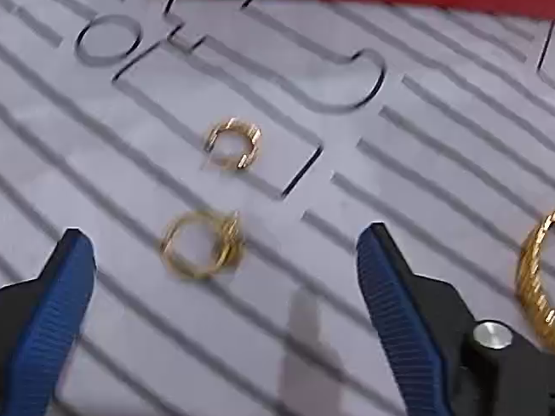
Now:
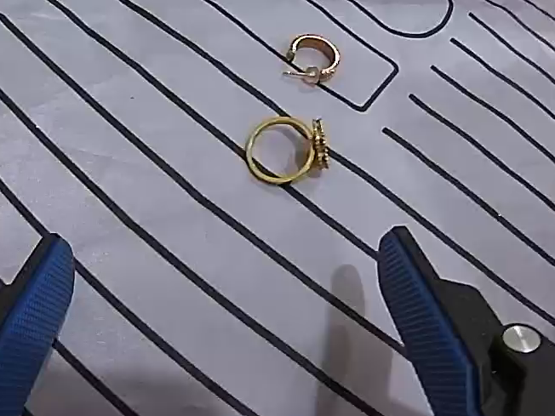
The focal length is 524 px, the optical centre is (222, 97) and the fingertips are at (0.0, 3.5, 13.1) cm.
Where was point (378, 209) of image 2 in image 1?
[295, 296]
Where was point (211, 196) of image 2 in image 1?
[131, 291]
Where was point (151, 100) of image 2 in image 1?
[73, 199]
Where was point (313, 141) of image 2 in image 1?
[227, 238]
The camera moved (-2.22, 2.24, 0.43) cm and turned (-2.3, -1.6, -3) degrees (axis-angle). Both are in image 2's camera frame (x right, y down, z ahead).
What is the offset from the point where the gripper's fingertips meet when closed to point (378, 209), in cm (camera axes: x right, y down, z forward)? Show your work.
In image 1: (295, 296)
Lens distortion: large, but it mostly cancels out here
With the camera's turn undone = (295, 296) rotated by (2.3, 1.6, 3) degrees = (299, 277)
Shift in x = 299 - 378 = -79 px
Pixels from centre = 299 - 222 = 77 px
Depth = (focal length * move right - pixels from centre * move ahead) / shift = (524 * (-2.22) - 77 * 0.43) / (-79) = (-1163.28 - 33.11) / (-79) = -1196.39 / (-79) = 15.1 cm
Right of the camera ≈ 4.7 cm
Down from the camera ≈ 3.4 cm
From the fingertips = (right, down, depth) - fingertips = (4.7, 3.4, 15.1) - (0.0, 3.5, 13.1) = (4.7, -0.1, 2.0) cm
Is that point where the fingertips would close? no
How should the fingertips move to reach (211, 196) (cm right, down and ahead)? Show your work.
In image 1: (131, 291)
Lens distortion: too large to triangulate
Estimated depth ≈ 14.3 cm
Right of the camera = (x - centre x) * depth / focal length = (211 - 222) * 14.3 / 524 = -0.3 cm
Down from the camera = (y - centre y) * depth / focal length = (196 - 97) * 14.3 / 524 = 2.7 cm
From the fingertips = (right, down, depth) - fingertips = (-0.3, 2.7, 14.3) - (0.0, 3.5, 13.1) = (-0.3, -0.8, 1.2) cm
Is that point where the fingertips would close? maybe
